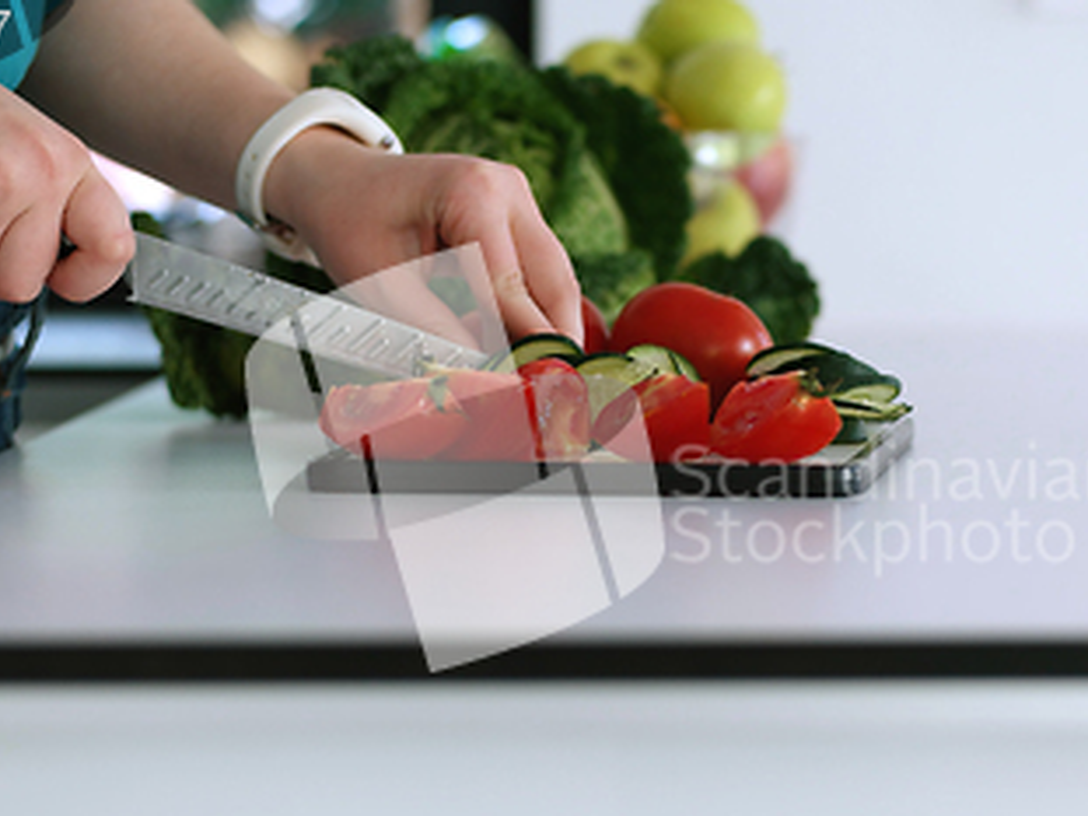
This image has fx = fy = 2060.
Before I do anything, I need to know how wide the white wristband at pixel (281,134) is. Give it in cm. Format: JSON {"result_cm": 7.1}
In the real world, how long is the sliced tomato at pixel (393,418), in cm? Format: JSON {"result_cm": 5.8}
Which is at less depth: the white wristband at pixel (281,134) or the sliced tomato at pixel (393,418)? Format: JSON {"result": "sliced tomato"}
